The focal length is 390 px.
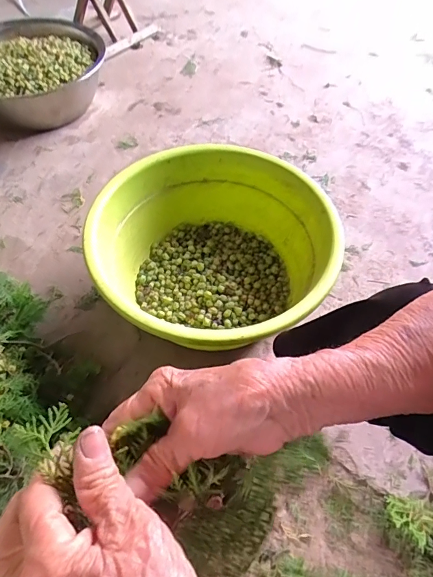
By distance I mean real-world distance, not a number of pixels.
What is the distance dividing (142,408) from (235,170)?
68.0 centimetres

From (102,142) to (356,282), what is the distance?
2.596 feet

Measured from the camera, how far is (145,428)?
0.23 meters

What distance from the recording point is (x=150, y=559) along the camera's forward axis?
176 mm

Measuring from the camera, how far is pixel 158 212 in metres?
0.86

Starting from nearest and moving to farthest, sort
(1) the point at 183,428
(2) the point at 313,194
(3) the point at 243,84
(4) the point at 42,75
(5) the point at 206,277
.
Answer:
(1) the point at 183,428
(2) the point at 313,194
(5) the point at 206,277
(4) the point at 42,75
(3) the point at 243,84

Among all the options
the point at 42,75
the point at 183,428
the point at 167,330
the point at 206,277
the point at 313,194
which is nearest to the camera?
the point at 183,428

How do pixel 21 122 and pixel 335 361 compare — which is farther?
pixel 21 122

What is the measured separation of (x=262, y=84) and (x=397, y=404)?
1291 millimetres

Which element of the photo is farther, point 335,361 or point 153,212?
point 153,212

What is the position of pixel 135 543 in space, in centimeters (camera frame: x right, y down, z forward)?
(-3.7, 11.7, 18.0)

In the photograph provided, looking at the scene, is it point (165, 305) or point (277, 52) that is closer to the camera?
point (165, 305)

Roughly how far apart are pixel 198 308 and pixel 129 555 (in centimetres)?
62.1

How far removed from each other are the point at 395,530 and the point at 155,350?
505 mm

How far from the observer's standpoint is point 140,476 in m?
0.22

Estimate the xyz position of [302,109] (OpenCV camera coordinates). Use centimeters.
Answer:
(26.6, -55.4, 121.0)

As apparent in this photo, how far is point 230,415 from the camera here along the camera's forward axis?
21.6 cm

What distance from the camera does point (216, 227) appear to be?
91.3cm

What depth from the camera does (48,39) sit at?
3.811 feet

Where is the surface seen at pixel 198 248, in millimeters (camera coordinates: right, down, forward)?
(-41, -89, 874)

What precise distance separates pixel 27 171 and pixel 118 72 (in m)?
0.52

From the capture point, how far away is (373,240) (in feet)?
3.09

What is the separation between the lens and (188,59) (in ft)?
4.41
